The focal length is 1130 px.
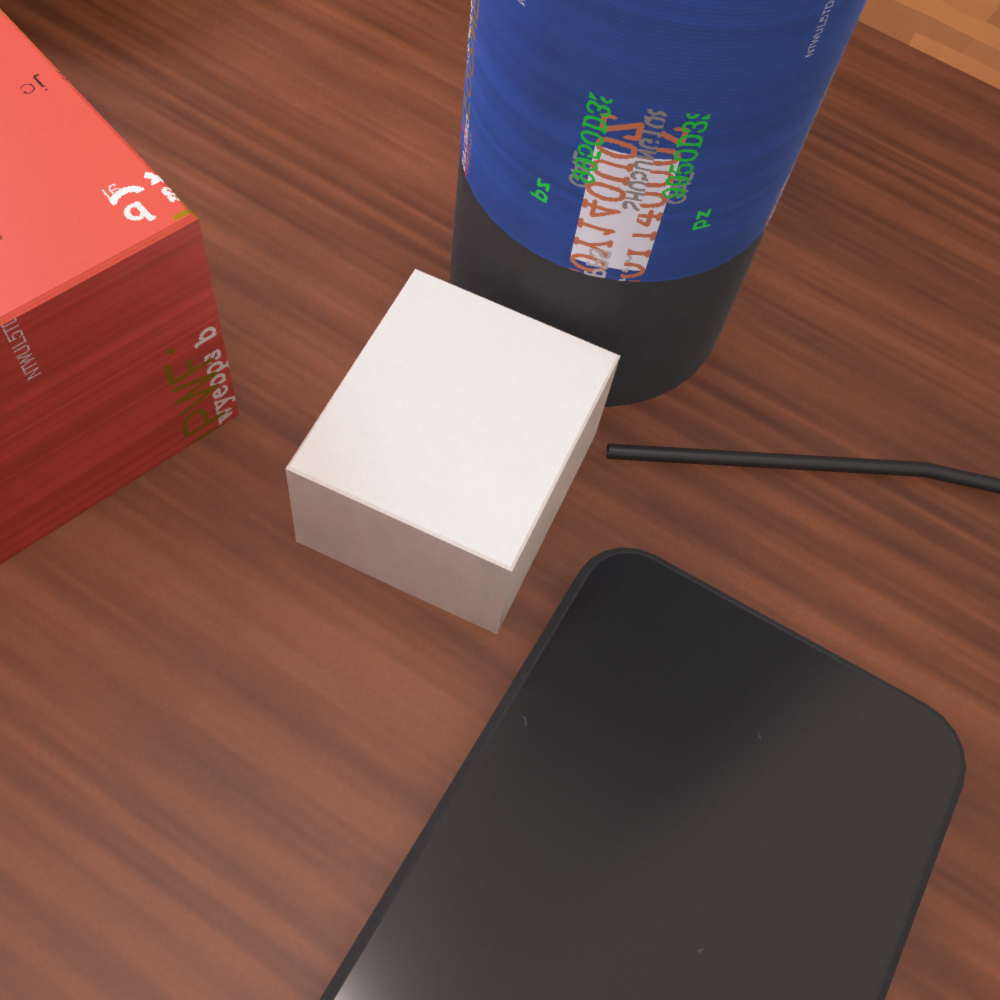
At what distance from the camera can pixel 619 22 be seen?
15.2cm

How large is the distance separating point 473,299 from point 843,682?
0.095m

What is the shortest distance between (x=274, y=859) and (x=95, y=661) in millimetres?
47

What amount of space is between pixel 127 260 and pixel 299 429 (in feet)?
0.198

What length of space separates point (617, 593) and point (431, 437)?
0.044 metres

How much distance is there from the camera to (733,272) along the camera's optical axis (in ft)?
0.680

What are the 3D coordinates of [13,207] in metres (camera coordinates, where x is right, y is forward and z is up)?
(-0.073, 0.170, 0.044)

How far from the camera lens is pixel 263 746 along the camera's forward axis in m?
0.192

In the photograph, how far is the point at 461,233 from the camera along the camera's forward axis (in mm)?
217

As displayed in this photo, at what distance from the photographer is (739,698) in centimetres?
19.6

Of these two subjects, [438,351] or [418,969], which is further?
[438,351]

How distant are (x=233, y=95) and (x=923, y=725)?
0.201 metres

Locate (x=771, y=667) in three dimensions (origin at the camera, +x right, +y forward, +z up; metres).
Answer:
(0.048, 0.199, -0.029)

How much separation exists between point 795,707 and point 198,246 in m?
0.125

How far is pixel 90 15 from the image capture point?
0.272 metres

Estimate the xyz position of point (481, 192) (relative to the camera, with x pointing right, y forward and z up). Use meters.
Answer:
(-0.003, 0.199, 0.054)

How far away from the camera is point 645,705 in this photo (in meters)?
0.194

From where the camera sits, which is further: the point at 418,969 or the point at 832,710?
the point at 832,710

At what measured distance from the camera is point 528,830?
0.182 m

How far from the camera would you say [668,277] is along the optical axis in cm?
19.7
